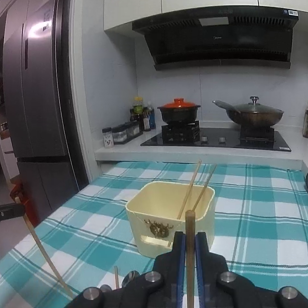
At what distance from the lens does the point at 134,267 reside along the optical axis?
37.1 centimetres

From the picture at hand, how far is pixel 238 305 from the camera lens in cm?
5.2

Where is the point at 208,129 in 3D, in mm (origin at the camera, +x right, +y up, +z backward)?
(346, 163, -1259)

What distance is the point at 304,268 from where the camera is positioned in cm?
26.5

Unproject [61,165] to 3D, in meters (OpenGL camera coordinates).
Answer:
(-0.582, -0.052, -1.163)

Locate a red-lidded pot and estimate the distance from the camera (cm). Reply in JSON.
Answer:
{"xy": [179, 111], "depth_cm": 106.2}

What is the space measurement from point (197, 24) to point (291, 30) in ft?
1.73

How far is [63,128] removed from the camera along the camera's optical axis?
1.03 meters

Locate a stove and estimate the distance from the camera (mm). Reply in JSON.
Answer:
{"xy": [218, 138], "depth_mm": 1010}

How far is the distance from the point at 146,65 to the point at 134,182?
1000mm

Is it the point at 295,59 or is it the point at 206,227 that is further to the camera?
the point at 295,59

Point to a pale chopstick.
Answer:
(190, 284)

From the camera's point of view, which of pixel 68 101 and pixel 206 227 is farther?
pixel 68 101

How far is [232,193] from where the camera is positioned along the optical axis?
0.59m

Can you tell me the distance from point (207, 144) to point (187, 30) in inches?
27.87

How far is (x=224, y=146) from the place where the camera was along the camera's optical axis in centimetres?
87.6

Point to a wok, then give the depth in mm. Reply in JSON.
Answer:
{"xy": [252, 116], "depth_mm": 857}

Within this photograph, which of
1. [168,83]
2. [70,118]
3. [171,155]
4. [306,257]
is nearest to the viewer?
[306,257]

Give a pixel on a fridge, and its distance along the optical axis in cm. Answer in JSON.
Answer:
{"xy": [33, 106], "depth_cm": 114.3}

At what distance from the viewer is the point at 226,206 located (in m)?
0.53

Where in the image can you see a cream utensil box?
[171,218]

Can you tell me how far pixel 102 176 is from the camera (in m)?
0.88

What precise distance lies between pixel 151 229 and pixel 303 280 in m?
0.32
